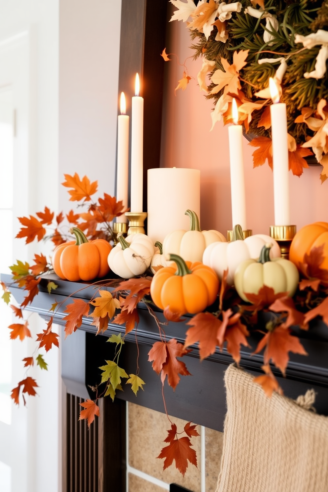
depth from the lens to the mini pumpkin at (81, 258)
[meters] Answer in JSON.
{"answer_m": 1.05}

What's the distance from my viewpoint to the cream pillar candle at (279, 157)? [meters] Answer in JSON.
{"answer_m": 0.87}

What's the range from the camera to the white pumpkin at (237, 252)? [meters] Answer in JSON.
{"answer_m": 0.87}

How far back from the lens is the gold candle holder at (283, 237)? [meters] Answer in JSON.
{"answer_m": 0.89}

